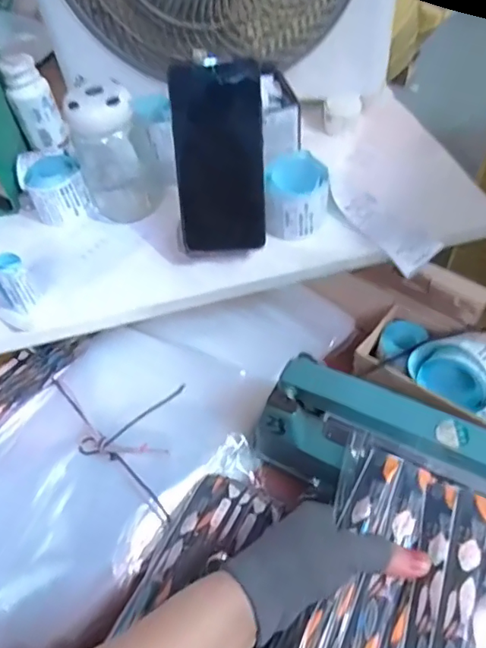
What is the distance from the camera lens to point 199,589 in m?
0.32

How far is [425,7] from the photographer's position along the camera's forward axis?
58.58 inches

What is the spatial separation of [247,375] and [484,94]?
1522 millimetres

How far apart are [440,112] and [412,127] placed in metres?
1.29

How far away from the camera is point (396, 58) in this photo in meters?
1.59

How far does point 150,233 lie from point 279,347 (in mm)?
182

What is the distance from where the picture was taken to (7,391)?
21.64 inches

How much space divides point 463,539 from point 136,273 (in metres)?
0.36

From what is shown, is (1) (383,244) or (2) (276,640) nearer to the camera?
(2) (276,640)

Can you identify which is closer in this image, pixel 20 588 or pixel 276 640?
pixel 276 640

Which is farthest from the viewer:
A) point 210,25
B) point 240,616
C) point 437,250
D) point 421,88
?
point 421,88

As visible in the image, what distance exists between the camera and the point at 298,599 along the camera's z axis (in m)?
0.34

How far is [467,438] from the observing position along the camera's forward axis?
37.4 cm

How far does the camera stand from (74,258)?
52.8cm

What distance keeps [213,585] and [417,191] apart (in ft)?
1.40

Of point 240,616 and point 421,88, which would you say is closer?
point 240,616

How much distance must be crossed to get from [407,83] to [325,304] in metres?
1.57

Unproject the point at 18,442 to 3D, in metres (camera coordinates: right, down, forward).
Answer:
(-0.221, 0.117, 0.505)

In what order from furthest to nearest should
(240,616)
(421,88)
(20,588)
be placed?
(421,88), (20,588), (240,616)

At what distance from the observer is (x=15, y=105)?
0.58 m

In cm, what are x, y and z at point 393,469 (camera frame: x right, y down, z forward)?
(11.3, 10.9, 38.6)

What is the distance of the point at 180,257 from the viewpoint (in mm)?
519

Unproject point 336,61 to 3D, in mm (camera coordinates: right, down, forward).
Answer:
(105, -298, 582)
